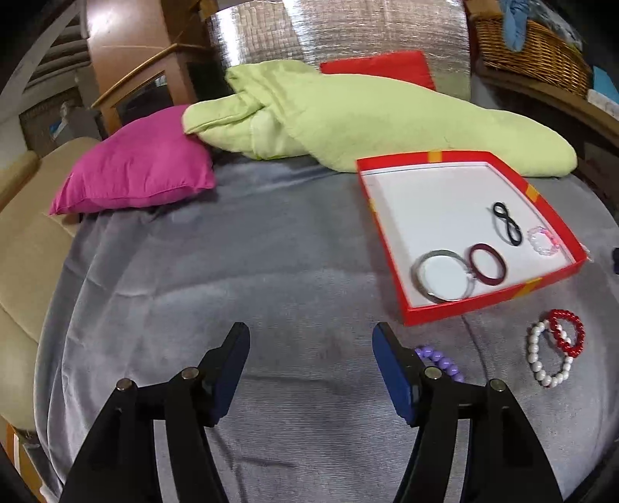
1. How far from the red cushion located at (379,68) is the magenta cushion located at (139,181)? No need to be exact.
83 centimetres.
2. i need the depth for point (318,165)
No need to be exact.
40 centimetres.
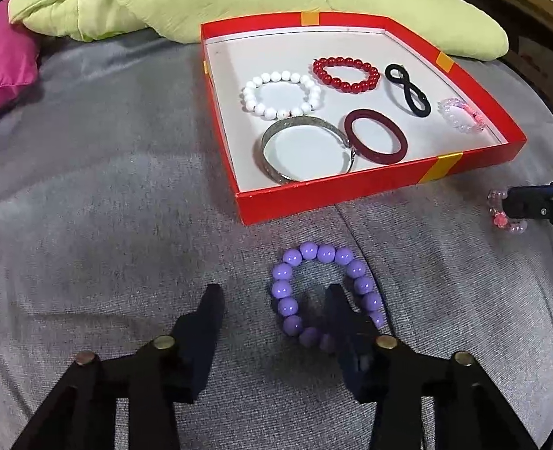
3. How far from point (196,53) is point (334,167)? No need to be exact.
24 centimetres.
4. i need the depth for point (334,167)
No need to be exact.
17 centimetres.
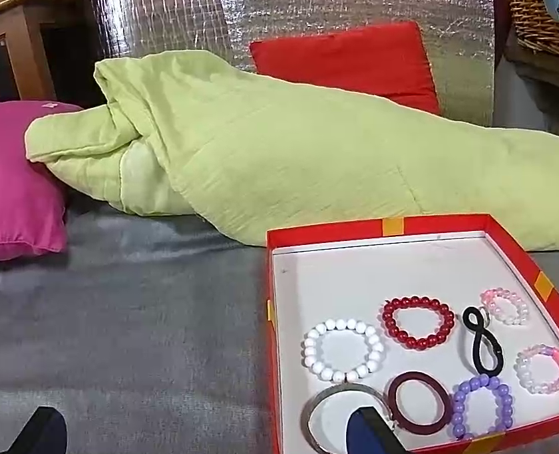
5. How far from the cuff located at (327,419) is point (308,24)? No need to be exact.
90 centimetres.
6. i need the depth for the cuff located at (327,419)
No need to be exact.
26 centimetres.
